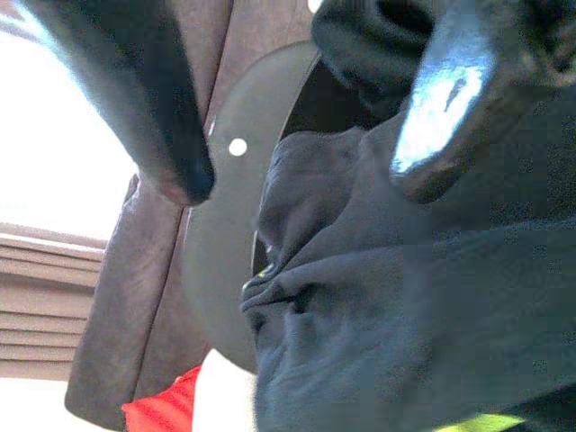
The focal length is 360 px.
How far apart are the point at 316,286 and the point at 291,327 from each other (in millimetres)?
17

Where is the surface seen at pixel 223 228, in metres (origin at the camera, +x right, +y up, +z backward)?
(-0.072, -0.009, -0.404)

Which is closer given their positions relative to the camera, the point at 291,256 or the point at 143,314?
the point at 291,256

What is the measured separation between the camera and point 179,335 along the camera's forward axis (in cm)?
96.3

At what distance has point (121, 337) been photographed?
945mm

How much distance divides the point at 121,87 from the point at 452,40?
0.204ft

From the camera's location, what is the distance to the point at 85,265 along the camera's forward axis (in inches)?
47.27

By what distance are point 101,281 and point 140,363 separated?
0.803ft

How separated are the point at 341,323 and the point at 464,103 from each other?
0.069 m

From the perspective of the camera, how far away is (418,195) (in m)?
0.088

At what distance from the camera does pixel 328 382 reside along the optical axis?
3.70 inches

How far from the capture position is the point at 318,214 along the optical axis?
161 mm

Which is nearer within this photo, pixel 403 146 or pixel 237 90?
pixel 403 146

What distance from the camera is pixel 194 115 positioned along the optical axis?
7.8cm

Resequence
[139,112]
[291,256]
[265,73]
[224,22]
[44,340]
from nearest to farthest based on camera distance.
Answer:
[139,112]
[291,256]
[265,73]
[224,22]
[44,340]

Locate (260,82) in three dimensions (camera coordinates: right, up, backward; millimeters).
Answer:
(-28, 146, -380)

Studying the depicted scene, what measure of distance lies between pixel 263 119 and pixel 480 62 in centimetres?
33.8

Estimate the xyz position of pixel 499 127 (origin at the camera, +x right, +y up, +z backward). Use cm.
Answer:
(3.9, 1.7, -6.5)

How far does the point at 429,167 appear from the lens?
3.10 inches

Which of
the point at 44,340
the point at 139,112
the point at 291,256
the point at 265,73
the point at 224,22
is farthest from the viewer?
the point at 44,340

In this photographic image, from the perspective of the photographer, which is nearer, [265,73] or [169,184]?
[169,184]

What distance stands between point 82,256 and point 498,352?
1338 millimetres

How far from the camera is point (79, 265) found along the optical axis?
1.196 meters
